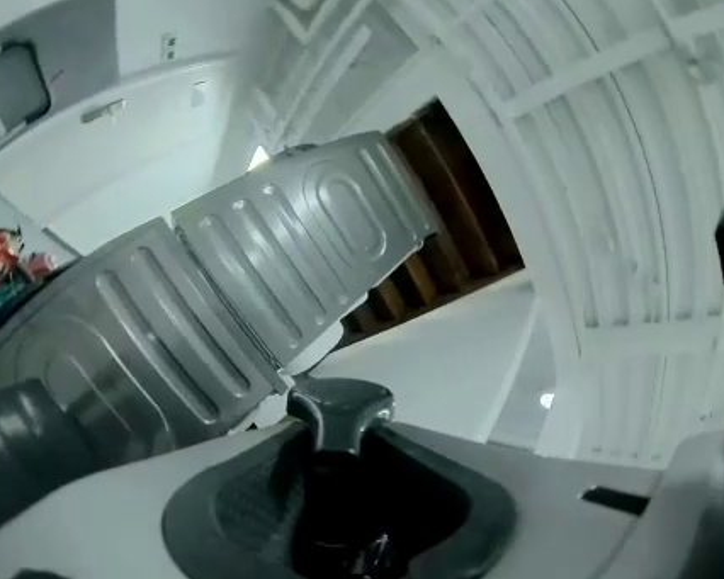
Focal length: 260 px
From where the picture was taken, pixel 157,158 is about 189.0 cm away.
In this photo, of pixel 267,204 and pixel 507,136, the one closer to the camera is pixel 267,204.
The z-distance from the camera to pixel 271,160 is 68.1 cm.
